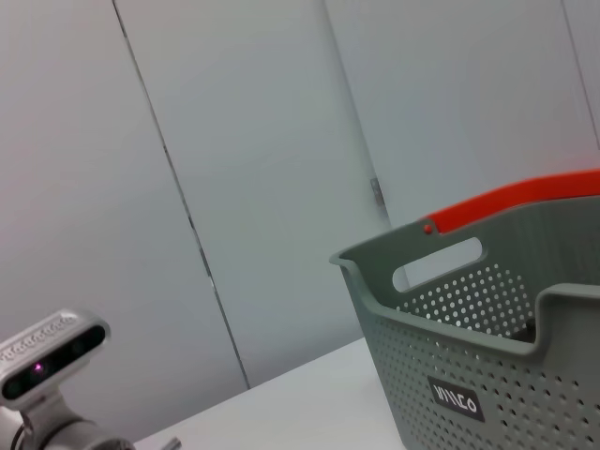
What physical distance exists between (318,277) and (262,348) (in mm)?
144

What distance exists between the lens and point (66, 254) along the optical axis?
83.5cm

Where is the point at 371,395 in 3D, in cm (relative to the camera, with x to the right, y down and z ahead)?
(7.8, 20.0, 67.9)

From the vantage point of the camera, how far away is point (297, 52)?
0.896 meters

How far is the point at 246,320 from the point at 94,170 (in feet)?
1.054

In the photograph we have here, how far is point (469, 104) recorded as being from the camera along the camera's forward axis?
68.2 centimetres

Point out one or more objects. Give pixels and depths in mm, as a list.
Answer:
- bin (487,355): 333 mm

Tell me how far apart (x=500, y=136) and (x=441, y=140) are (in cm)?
10.4

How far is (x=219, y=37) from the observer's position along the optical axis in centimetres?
87.2

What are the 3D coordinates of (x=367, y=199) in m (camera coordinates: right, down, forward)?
(0.102, -0.046, 0.927)

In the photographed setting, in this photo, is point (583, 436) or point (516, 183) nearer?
point (583, 436)

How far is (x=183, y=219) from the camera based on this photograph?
2.854 feet

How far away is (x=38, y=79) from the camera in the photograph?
81.9 cm

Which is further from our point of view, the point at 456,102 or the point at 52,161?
the point at 52,161

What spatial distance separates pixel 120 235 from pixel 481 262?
526 millimetres

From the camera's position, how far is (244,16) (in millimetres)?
879

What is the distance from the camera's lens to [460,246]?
79.3cm

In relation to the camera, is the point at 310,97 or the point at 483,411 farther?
the point at 310,97
